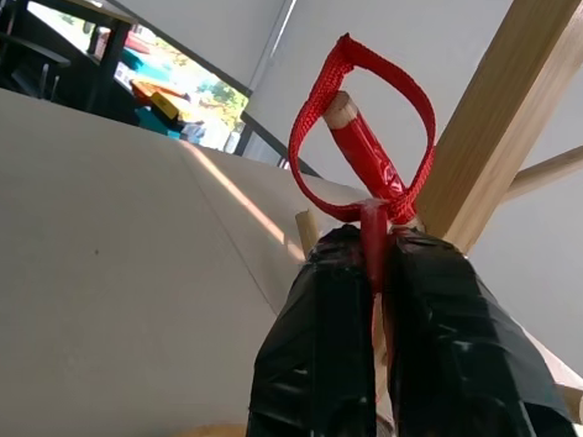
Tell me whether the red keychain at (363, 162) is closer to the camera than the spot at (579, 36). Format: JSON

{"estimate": true}

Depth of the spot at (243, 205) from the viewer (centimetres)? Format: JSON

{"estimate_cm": 57}

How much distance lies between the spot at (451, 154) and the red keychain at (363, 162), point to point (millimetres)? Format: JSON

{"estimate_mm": 79}

